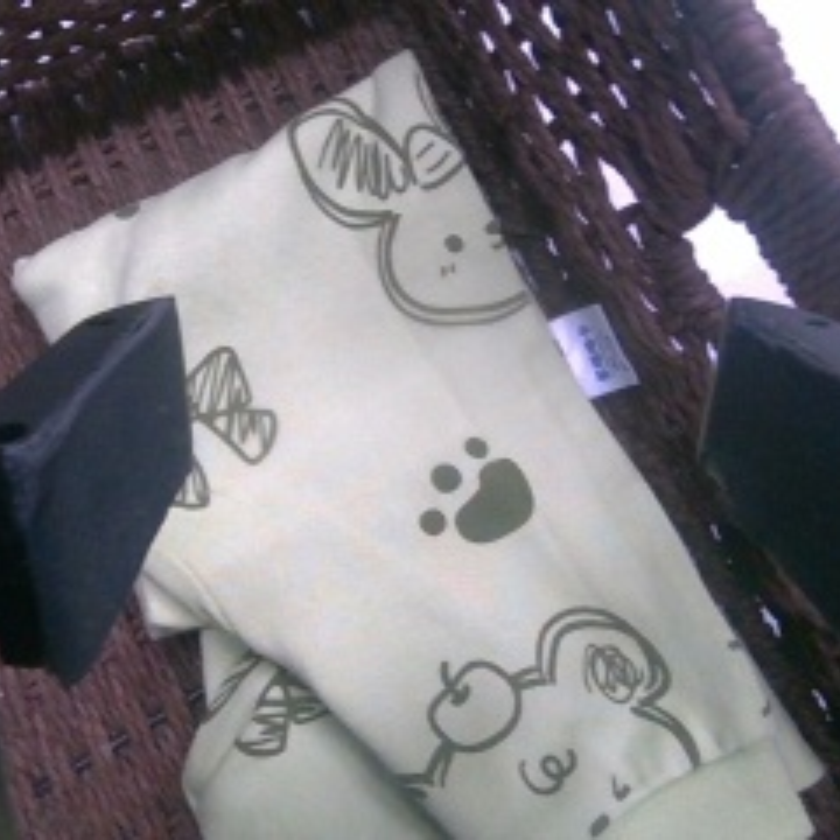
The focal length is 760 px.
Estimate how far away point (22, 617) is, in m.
0.075
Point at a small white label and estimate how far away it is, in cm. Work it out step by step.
Pixel: (582, 334)
Edge pixels: (573, 314), (614, 391)
Span in pixels = √((614 − 573)² + (391 − 314)²) = 87 px
Real span ≈ 2.5 cm
Depth = focal length × real span / span in pixels = 760 × 2.5 / 87 = 21.8 cm
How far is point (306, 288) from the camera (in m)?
0.207
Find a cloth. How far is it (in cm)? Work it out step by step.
Pixel: (418, 554)
Edge pixels: (207, 659), (609, 440)
Span in pixels = √((609 − 207)² + (659 − 440)²) = 458 px
Real span ≈ 11.6 cm
Depth = focal length × real span / span in pixels = 760 × 11.6 / 458 = 19.2 cm
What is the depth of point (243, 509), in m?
0.188
